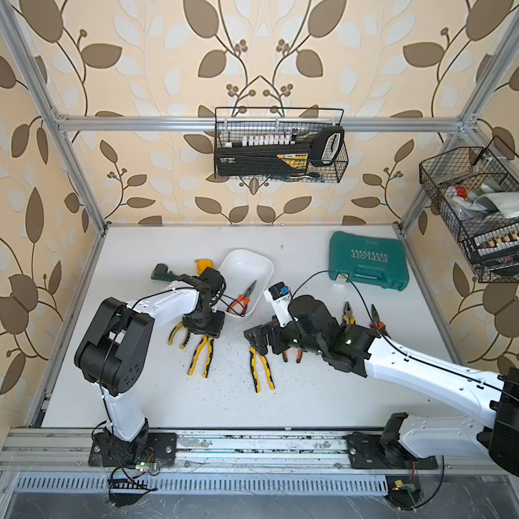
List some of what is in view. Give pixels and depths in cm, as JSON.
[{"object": "black yellow tool in basket", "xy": [301, 152], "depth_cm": 82.2}, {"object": "aluminium frame post", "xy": [103, 222], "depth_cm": 125.1}]
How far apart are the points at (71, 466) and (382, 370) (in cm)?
72.1
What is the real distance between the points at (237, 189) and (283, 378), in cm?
64.3
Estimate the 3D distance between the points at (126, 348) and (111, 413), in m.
0.172
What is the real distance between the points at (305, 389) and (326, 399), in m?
0.058
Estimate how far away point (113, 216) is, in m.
1.245
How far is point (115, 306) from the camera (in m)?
0.517
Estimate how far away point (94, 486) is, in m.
0.714
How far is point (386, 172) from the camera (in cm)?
108.2
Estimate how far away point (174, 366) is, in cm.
89.2
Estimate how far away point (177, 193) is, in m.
1.145
